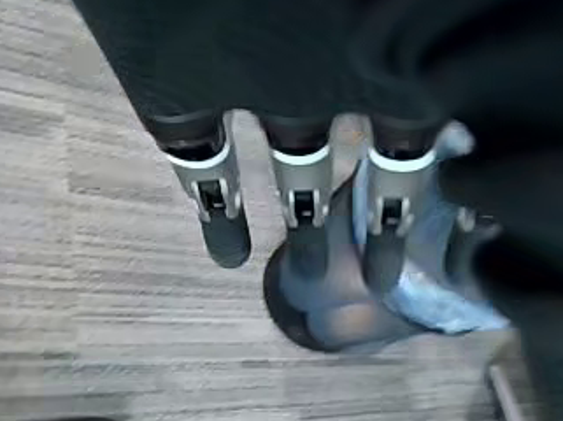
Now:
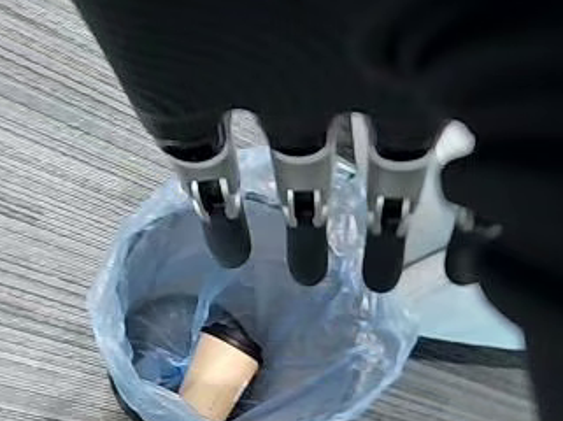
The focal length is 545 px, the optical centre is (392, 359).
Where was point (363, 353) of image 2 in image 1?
hidden
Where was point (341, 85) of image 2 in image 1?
on the gripper
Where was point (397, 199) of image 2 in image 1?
on the gripper
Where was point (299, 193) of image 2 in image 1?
on the gripper
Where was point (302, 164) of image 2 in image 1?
on the gripper
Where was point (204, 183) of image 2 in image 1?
on the gripper
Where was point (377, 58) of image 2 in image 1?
on the gripper
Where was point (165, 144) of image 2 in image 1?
on the gripper
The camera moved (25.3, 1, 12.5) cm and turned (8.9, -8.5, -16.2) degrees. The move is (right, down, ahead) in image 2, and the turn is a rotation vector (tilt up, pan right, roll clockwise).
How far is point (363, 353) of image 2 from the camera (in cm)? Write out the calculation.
Same point in image 1: hidden, so can't triangulate
Estimated depth ≈ 50.2 cm
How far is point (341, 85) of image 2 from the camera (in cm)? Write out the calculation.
Same point in image 1: it moves with the camera, so can't triangulate
Estimated depth ≈ 8.1 cm
